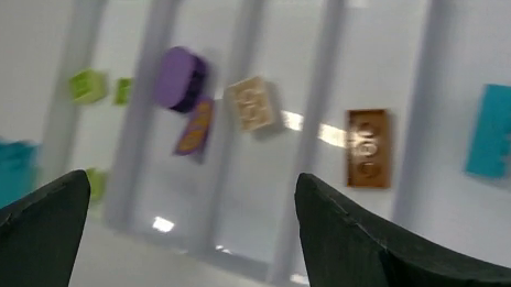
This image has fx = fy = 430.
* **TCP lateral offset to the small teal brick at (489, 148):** right: 0.195 m
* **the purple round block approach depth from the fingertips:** 0.229 m
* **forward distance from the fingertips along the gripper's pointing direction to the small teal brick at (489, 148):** 0.093 m
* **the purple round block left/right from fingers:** left: 0.018 m
